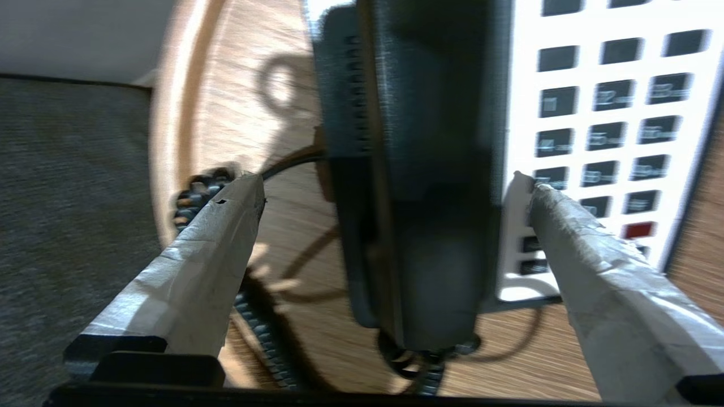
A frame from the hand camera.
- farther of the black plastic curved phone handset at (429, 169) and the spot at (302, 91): the spot at (302, 91)
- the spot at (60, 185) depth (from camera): 37.1 cm
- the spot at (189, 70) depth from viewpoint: 16.6 cm
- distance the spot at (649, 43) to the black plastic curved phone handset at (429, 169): 8.5 cm
